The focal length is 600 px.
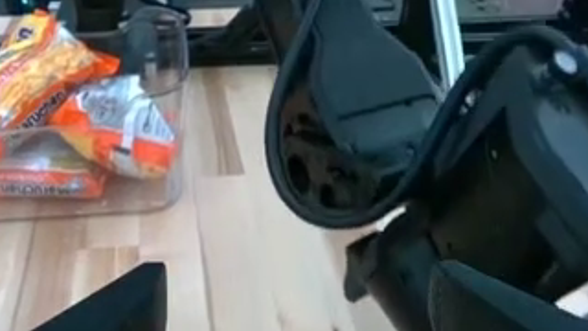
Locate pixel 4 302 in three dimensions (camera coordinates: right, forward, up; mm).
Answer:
(-191, 374, -90)

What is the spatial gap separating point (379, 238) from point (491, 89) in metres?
0.07

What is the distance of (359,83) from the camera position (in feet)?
0.87

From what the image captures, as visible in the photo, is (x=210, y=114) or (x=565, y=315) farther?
(x=210, y=114)

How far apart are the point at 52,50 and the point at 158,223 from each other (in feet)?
0.54

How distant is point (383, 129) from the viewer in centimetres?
25.9

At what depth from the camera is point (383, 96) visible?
26.8 cm

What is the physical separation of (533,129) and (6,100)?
384mm

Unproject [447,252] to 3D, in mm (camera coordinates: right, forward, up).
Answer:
(53, 211, -30)

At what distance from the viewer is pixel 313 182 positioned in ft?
0.87

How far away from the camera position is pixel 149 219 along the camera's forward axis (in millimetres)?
456

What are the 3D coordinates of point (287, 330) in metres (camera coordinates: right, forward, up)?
(-0.005, 0.376, -0.105)

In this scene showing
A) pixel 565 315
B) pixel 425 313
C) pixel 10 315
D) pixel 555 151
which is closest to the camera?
pixel 565 315

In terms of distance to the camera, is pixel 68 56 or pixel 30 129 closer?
pixel 30 129

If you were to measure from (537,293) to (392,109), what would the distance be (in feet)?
0.34

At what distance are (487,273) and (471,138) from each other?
45 millimetres

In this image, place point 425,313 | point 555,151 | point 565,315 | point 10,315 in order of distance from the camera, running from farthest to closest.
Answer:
point 10,315 > point 425,313 > point 555,151 > point 565,315

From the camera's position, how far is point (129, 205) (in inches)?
18.39

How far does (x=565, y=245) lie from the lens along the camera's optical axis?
178mm

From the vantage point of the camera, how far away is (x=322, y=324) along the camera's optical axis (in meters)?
0.38

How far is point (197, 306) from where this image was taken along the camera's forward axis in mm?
386

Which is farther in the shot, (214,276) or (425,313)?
(214,276)

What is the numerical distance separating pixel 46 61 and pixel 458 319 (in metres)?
0.44
